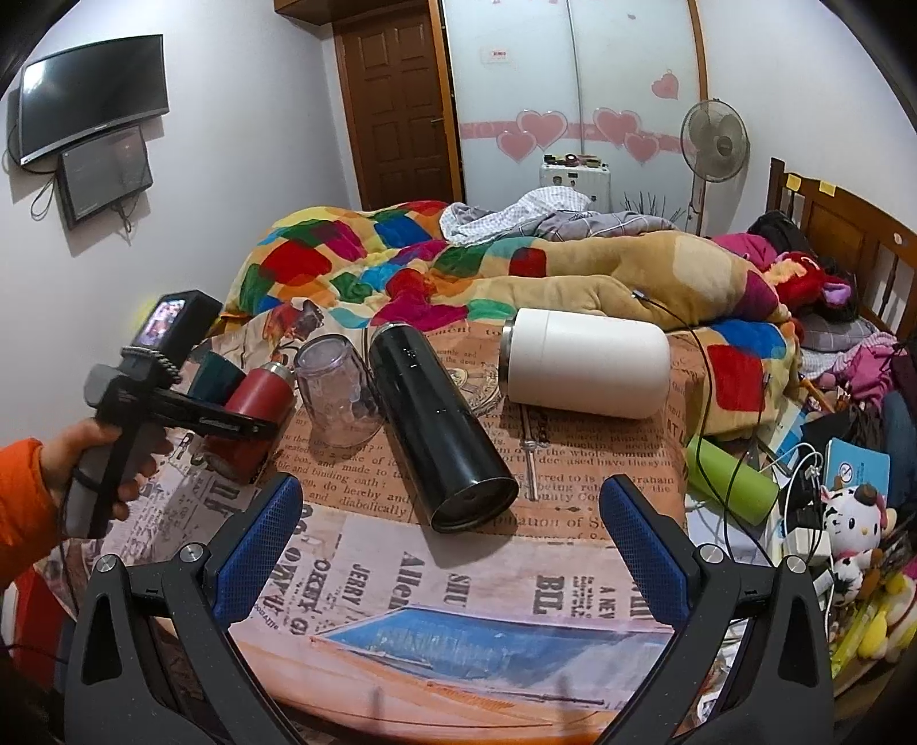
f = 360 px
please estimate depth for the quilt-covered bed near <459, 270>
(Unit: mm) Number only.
754
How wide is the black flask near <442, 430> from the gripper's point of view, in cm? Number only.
5.8
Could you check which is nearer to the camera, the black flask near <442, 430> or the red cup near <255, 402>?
black flask
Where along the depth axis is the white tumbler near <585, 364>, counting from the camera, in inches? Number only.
10.0
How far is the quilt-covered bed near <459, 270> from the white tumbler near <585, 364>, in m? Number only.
0.556
